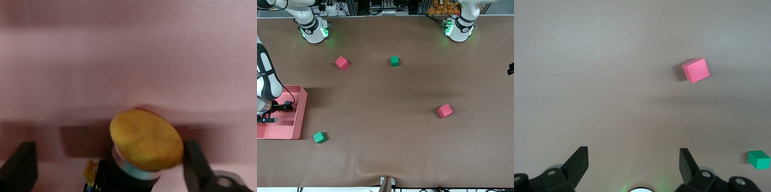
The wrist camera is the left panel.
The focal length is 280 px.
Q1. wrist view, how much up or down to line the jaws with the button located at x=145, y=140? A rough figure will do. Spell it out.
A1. Up two centimetres

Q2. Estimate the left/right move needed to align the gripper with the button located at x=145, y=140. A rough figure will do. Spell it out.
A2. Right two centimetres

